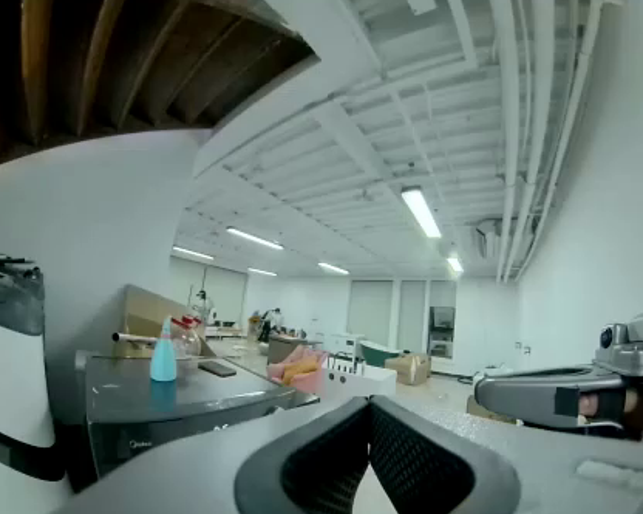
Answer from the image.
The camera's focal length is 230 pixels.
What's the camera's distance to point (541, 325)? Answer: The distance between the lens and point (541, 325) is 213.8 centimeters.
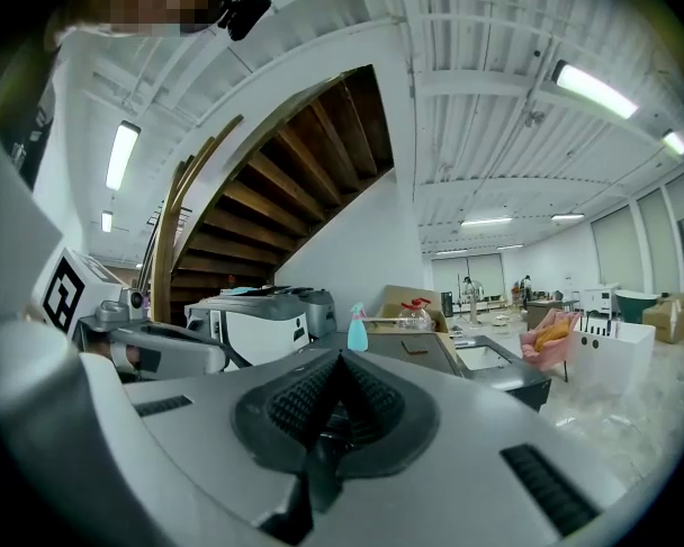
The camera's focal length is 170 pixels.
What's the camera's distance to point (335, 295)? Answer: The distance between the lens and point (335, 295) is 202.3 centimeters.
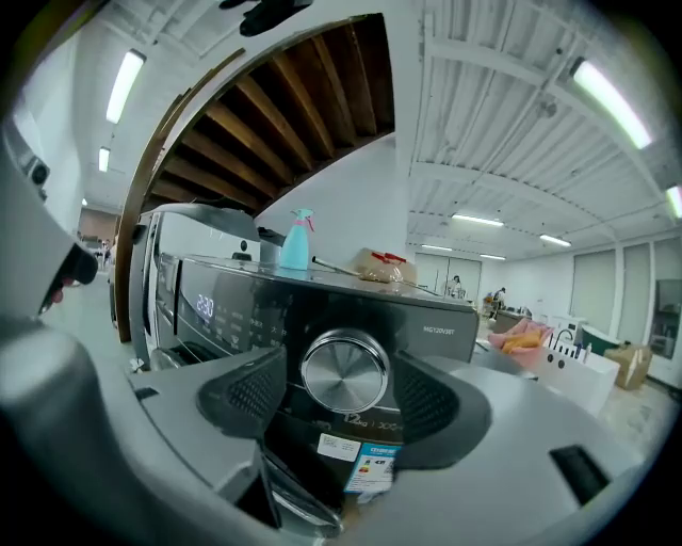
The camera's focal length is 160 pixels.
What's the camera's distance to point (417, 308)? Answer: The distance between the lens and point (417, 308) is 9.9 centimeters.
